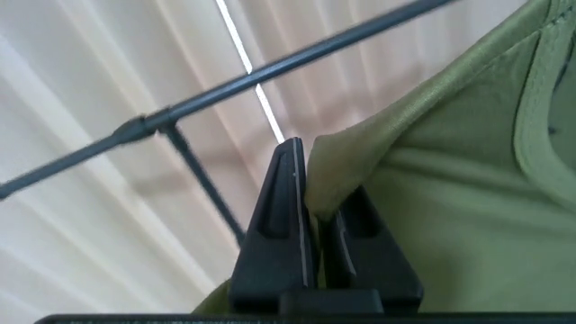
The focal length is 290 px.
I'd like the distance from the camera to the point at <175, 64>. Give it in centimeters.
approx. 62.7 cm
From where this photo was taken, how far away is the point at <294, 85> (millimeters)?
approx. 683 mm
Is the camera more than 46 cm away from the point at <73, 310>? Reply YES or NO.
YES
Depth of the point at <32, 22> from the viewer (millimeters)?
approx. 535 mm
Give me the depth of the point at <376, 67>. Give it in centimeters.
approx. 68.9 cm
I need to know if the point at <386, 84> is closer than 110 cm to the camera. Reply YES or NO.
YES
